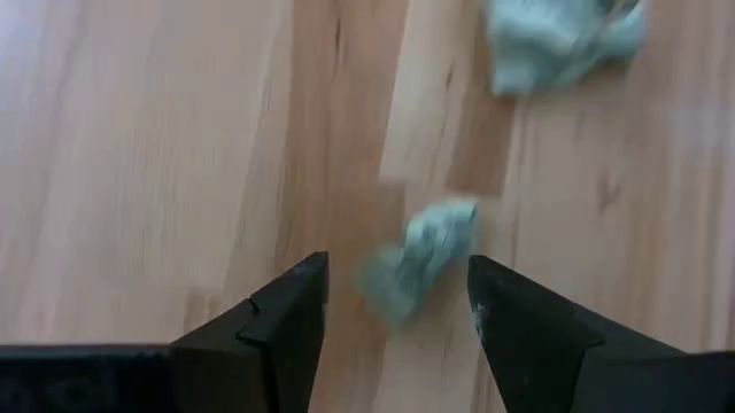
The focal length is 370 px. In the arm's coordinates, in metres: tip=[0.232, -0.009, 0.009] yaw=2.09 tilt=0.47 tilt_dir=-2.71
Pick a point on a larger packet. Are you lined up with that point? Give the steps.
Larger packet: pixel (556, 43)
Going straight down, the gripper lands at: (400, 272)
Gap right in the image ≈ 0.046 m
Gap up in the image ≈ 0.068 m
Image right, in the arm's axes = (cos(yaw), sin(yaw)) = (cos(2.09), sin(2.09)) = (-0.496, 0.868)
Image up, in the arm's axes = (-sin(yaw), cos(yaw)) = (-0.868, -0.496)
Move = gap right × image right + gap up × image up = 0.046 × (-0.496, 0.868) + 0.068 × (-0.868, -0.496) = (-0.082, 0.006) m
Goal = tip + move = (0.232, -0.009) + (-0.082, 0.006) = (0.150, -0.003) m
Length of the move = √((-0.082)² + 0.006²) = 0.082 m
Lined up (within 0.02 m)? 0.082 ≥ 0.02, so no
